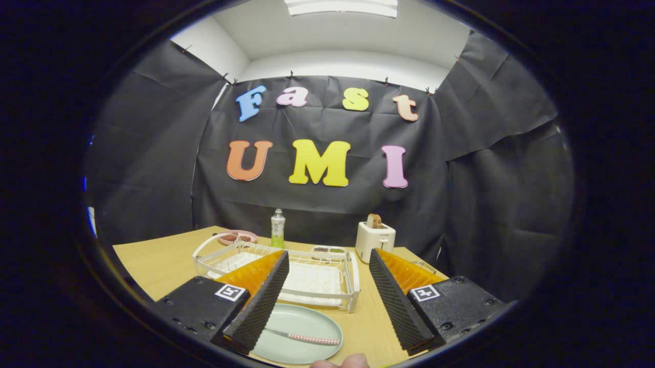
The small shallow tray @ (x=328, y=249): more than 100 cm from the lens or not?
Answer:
No.
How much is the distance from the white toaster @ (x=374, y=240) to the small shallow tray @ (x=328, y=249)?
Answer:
25.5 cm.
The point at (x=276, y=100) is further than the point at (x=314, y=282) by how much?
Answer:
57.5 cm.
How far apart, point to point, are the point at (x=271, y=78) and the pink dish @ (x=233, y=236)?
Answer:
135.2 cm.
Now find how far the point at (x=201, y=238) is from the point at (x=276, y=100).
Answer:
110.2 cm.
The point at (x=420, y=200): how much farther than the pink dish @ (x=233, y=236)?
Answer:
29.6 cm.
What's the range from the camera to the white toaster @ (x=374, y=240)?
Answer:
57.9 cm.
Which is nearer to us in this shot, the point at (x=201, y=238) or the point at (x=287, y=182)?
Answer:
The point at (x=201, y=238).
